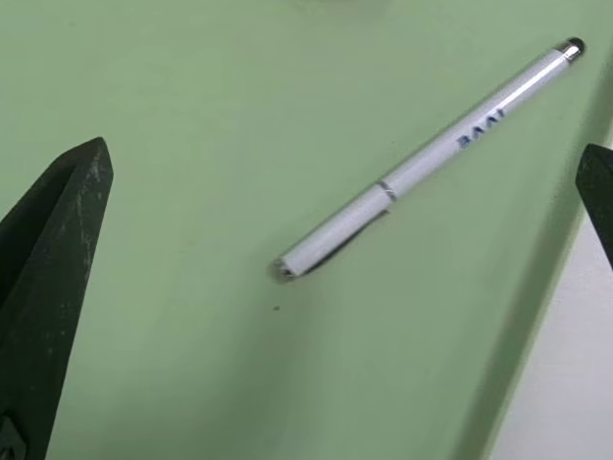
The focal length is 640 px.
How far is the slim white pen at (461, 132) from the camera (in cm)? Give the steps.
True size ≈ 14.0 cm
Edge pixels: (280, 276), (580, 39)
Size in pixels = sqrt((580 - 280)^2 + (276 - 39)^2) = 382 px
Depth = focal length * true size / size in pixels = 640 * 14.0 / 382 = 23.5 cm
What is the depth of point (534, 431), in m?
0.23
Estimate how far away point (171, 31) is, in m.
0.23
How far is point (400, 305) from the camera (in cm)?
22.9
